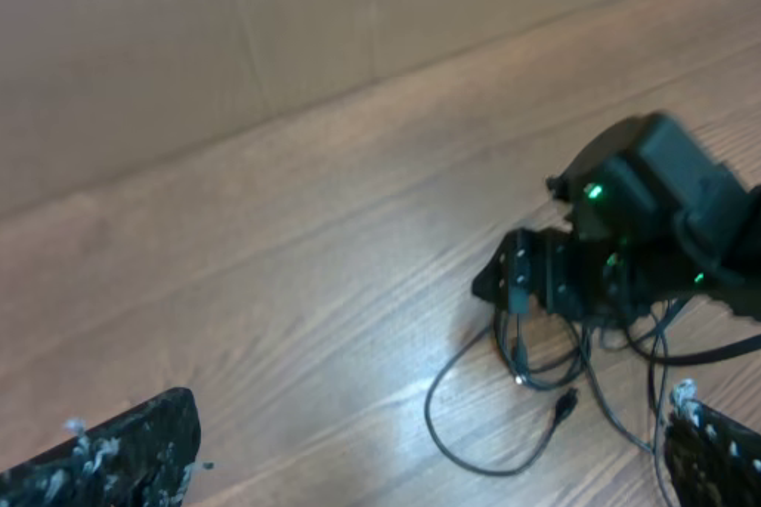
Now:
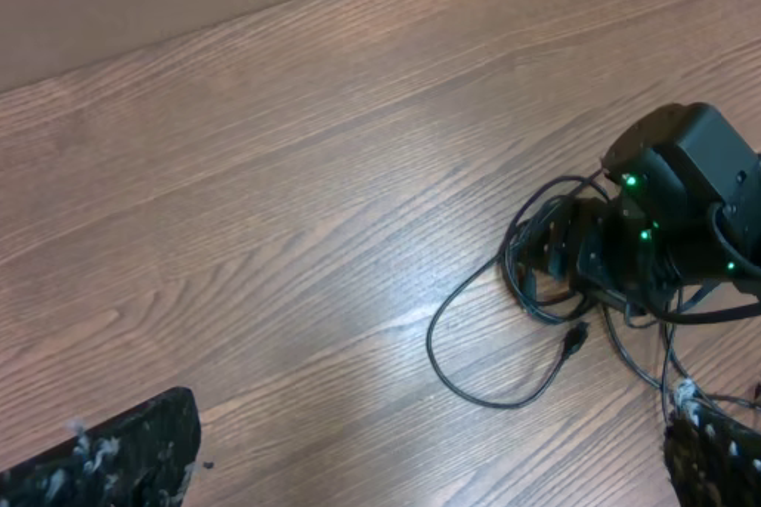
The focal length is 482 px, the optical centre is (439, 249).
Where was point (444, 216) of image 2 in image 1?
[433, 295]
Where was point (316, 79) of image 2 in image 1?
[314, 179]
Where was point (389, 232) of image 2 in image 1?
[383, 313]
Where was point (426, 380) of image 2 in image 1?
[424, 454]
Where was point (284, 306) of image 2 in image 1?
[287, 389]
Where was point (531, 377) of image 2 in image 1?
[525, 446]
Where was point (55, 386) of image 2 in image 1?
hidden
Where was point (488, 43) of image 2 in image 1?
[466, 140]
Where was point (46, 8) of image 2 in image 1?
[83, 135]
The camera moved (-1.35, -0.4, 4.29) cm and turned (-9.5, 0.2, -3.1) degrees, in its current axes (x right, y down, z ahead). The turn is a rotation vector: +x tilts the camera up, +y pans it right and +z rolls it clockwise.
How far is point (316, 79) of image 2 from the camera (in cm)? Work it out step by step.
Same point in image 1: (314, 179)
Lens distortion: small
Without the rotation = (314, 179) rotated by (9.5, -0.2, 3.1) degrees = (313, 87)
Shift in y = 87 - 79 = 8 px, too small to triangulate
Depth by eye ~ 52.6 cm
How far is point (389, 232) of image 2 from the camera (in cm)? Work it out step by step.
Same point in image 1: (383, 313)
Lens distortion: small
Without the rotation = (383, 313) rotated by (9.5, -0.2, 3.1) degrees = (381, 230)
Shift in x = 381 - 389 = -8 px, too small to triangulate
Depth by eye ~ 49.8 cm
